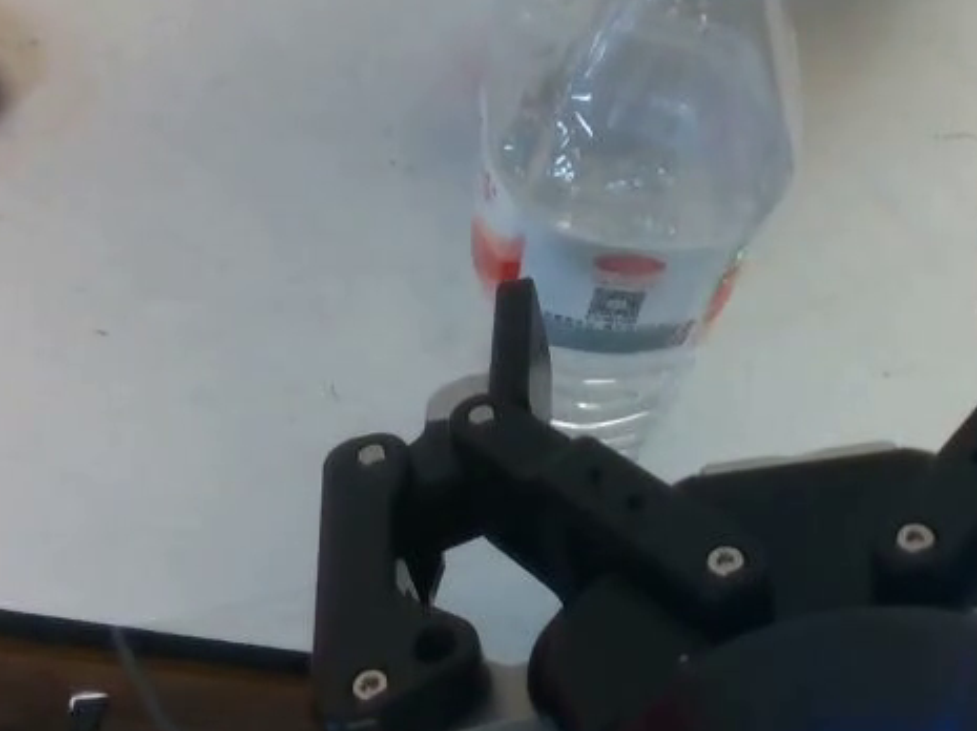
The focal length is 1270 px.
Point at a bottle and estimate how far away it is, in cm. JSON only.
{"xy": [639, 78], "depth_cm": 22.8}
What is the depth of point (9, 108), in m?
0.288
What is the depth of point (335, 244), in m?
0.357
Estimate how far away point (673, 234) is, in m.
0.250
